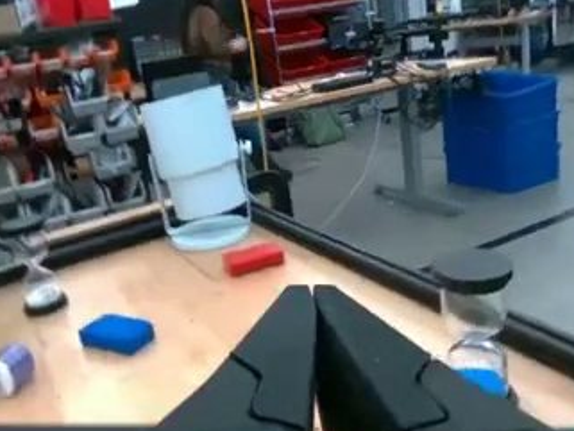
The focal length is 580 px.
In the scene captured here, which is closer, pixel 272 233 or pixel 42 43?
pixel 272 233

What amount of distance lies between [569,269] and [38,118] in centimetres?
214.1

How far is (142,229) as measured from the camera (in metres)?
0.779

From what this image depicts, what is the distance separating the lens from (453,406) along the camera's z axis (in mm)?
63

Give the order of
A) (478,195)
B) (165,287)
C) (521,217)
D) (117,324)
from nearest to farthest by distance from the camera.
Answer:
1. (117,324)
2. (165,287)
3. (521,217)
4. (478,195)

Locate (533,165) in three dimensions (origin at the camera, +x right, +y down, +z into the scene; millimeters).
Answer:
(1330, -272, 3201)

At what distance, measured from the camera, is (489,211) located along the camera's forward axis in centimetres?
299.2

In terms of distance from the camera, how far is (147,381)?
456 millimetres

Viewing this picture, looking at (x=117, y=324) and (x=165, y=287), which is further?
(x=165, y=287)

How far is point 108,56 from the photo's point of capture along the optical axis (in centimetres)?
220.6

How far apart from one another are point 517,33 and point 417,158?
308.4 centimetres

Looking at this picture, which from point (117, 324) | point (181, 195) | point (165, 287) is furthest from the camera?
point (181, 195)

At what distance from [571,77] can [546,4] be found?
727 millimetres

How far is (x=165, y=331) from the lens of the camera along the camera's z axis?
53.0 cm

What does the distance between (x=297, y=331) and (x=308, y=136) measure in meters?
4.582

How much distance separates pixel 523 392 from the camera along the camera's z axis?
38.5 cm

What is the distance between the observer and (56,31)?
2.079 m

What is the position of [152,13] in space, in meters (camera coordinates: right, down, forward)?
(-1.063, -1.595, 4.484)

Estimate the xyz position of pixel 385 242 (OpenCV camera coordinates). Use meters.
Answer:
(0.470, 0.129, 2.838)

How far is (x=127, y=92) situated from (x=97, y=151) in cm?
27.4

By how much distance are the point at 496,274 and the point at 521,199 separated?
9.742ft

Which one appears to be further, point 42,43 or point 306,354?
point 42,43

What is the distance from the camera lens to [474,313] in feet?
1.113
